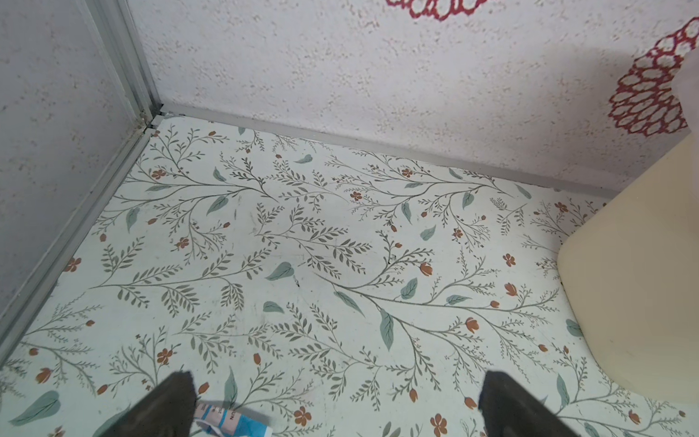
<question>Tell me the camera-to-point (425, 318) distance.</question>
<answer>Around 352 millimetres.</answer>
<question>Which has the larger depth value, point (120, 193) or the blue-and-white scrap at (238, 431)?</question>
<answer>I'd go with point (120, 193).</answer>
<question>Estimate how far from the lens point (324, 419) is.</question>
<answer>Estimated at 285 millimetres.</answer>
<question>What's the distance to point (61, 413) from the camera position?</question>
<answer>253 millimetres or so.</answer>
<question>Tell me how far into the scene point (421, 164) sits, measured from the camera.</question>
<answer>About 482 millimetres.</answer>
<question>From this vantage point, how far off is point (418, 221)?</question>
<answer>I'd say 423 millimetres.</answer>
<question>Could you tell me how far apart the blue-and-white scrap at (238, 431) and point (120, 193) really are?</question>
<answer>It's about 294 millimetres.</answer>
